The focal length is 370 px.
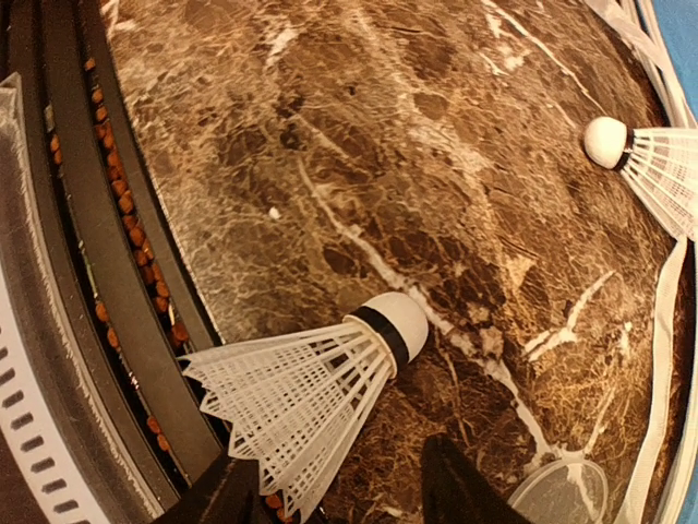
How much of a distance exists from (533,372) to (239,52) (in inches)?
7.91

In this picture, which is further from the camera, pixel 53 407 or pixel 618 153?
pixel 618 153

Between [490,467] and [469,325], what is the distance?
6.5 centimetres

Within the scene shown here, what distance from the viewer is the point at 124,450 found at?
0.122 m

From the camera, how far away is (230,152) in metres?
0.148

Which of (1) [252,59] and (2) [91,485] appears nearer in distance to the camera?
(2) [91,485]

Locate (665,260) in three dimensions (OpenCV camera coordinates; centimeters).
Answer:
(19.4, -0.2, 16.3)

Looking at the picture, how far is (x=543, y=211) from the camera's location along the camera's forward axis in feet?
0.517

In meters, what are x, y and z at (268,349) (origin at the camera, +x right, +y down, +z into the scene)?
(-0.021, 0.026, 0.109)

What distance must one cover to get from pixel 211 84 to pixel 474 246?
13.9cm

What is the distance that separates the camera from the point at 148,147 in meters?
0.145

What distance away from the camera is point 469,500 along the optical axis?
0.197ft

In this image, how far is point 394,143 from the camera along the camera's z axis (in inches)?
6.12

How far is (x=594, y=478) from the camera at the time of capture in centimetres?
13.9

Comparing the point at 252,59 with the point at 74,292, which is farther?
the point at 252,59

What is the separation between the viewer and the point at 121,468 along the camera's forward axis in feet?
0.395

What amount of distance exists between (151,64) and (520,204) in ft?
0.625
